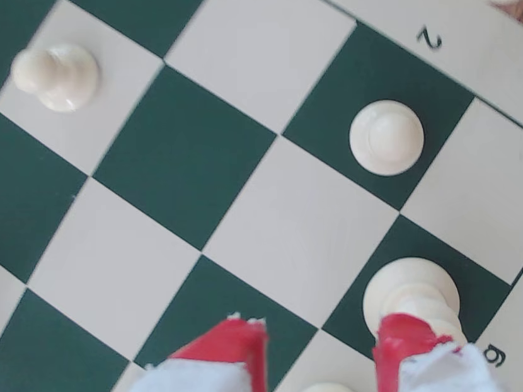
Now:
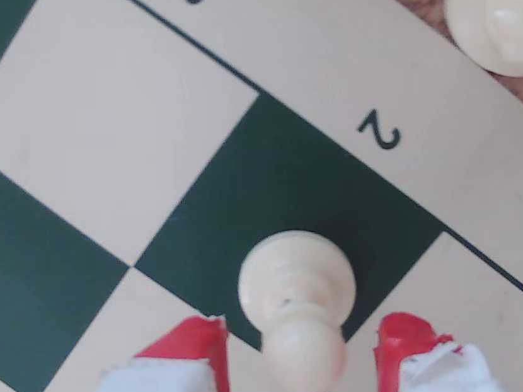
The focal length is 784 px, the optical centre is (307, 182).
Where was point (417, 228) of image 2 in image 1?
[458, 97]
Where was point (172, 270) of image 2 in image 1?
[306, 136]
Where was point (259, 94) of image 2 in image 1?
[357, 23]
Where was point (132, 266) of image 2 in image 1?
[280, 134]
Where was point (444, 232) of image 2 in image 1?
[475, 98]
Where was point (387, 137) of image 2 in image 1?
[434, 42]
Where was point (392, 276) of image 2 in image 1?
[447, 129]
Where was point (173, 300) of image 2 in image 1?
[308, 156]
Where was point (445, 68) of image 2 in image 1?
[462, 1]
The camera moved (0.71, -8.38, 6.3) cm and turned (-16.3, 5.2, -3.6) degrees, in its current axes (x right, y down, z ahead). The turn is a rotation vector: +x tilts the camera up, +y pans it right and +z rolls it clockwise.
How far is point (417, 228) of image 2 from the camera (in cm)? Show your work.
Match in image 1: (458, 97)
Lens distortion: small
Without the rotation = (458, 97) rotated by (16.3, -5.2, 3.6) degrees = (406, -131)
Disparity in y = -131 - 228 = -359 px
Pixels from centre = -131 - 182 = -313 px
Depth = (focal length * move down - pixels from centre * move ahead) / disparity = (784 * (-8.38) - (-313) * 6.3) / (-359) = (-6569.92 - (-1971.9)) / (-359) = -4598.02 / (-359) = 12.8 cm
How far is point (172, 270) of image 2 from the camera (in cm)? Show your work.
Match in image 1: (306, 136)
Lens distortion: small
Without the rotation = (306, 136) rotated by (16.3, -5.2, 3.6) degrees = (242, -101)
Disparity in y = -101 - 270 = -371 px
Pixels from centre = -101 - 182 = -283 px
Depth = (focal length * move down - pixels from centre * move ahead) / disparity = (784 * (-8.38) - (-283) * 6.3) / (-371) = (-6569.92 - (-1782.9)) / (-371) = -4787.02 / (-371) = 12.9 cm
